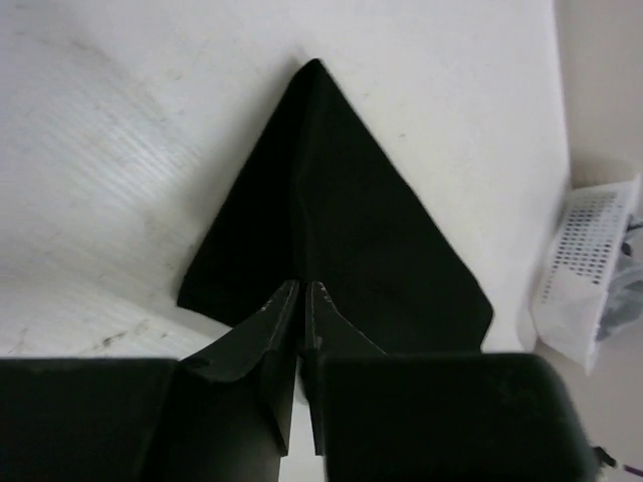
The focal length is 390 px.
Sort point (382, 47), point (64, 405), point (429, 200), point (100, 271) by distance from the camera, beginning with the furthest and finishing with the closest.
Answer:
point (429, 200), point (382, 47), point (100, 271), point (64, 405)

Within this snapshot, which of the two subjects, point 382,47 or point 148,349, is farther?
point 382,47

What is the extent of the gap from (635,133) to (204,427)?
0.838 m

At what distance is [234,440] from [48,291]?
0.131 meters

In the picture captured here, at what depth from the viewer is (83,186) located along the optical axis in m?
0.155

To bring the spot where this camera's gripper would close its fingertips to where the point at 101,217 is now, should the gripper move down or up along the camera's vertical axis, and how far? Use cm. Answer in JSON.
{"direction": "up", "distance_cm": 2.9}

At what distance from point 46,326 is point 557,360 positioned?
0.940m

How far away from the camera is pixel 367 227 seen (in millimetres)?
286

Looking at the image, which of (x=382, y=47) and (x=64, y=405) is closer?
(x=64, y=405)

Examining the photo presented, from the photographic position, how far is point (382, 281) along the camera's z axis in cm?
31.2

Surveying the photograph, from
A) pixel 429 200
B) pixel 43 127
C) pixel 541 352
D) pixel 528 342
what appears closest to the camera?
pixel 43 127

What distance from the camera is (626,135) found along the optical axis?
65.5 centimetres

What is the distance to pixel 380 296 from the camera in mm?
313

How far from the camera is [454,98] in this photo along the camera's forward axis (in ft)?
1.176

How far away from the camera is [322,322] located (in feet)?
0.324

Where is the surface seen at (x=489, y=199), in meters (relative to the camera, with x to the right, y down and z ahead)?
(0.211, -0.057, 0.468)

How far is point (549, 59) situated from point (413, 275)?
0.410 m

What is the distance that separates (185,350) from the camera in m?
0.204

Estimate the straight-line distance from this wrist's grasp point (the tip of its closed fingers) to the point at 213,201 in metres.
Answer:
0.078

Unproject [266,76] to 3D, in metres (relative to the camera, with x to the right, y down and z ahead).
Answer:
(-0.025, -0.090, 0.207)

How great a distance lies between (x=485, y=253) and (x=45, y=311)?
18.54 inches

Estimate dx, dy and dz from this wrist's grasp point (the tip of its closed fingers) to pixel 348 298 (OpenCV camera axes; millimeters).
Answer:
(29, 21, 134)

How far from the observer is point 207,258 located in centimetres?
20.0

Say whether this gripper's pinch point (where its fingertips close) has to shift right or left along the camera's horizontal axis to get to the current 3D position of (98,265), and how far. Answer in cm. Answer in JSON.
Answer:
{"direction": "left", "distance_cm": 8.6}

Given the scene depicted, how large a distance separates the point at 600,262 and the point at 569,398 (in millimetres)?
782

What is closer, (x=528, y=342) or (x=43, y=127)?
(x=43, y=127)

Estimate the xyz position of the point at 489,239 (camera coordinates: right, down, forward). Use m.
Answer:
(0.223, -0.009, 0.494)
